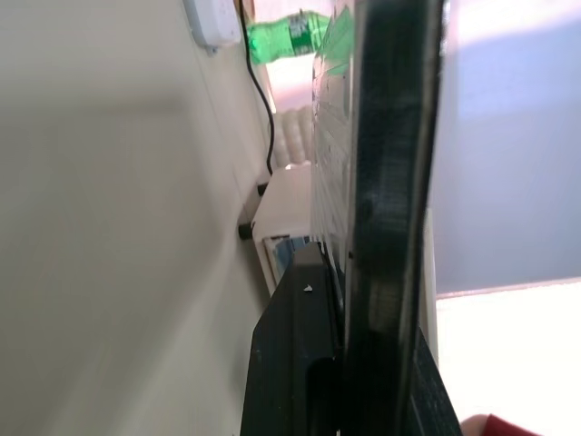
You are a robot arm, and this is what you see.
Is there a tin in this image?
No.
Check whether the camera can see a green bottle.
Yes.
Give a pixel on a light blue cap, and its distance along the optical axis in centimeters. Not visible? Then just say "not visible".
not visible
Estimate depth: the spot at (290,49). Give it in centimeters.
Approx. 54.6 cm.
